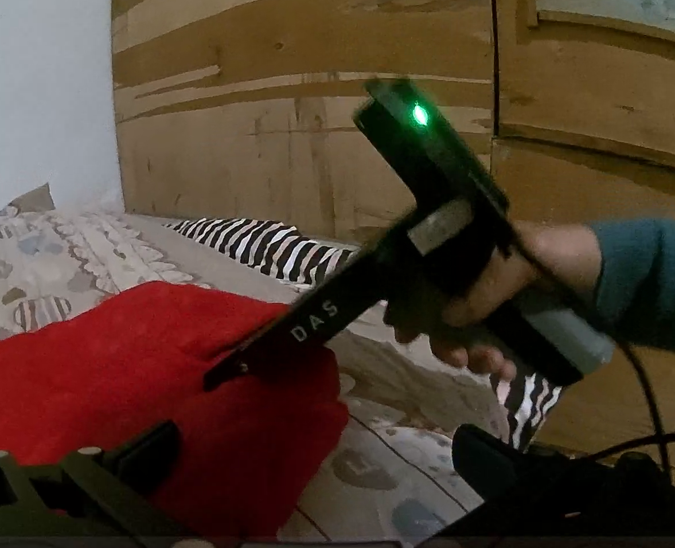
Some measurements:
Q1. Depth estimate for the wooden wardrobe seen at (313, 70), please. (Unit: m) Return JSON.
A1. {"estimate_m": 0.898}

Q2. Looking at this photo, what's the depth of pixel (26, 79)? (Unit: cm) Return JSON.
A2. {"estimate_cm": 107.6}

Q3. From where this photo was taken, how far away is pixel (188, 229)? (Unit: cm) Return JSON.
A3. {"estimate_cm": 87.0}

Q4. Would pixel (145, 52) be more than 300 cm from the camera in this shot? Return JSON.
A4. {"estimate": false}

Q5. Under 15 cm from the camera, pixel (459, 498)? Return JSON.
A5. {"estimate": false}

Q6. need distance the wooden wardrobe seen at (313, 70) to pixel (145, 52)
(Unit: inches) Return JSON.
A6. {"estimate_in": 28.9}

